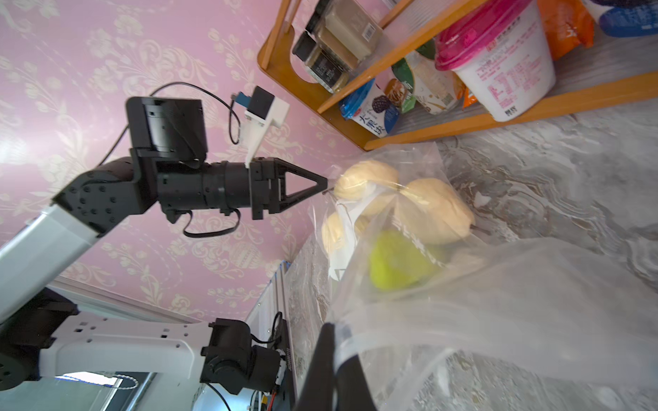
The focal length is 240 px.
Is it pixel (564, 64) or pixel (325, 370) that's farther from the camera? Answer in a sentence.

Pixel (564, 64) lies farther out.

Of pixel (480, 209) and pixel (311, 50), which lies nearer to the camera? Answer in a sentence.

The closer one is pixel (480, 209).

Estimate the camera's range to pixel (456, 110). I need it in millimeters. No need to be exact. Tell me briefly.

Around 363 millimeters.

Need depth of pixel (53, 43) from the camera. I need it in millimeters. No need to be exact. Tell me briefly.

Somewhere near 469 millimeters.

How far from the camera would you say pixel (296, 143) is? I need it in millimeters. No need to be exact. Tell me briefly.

Around 645 millimeters.

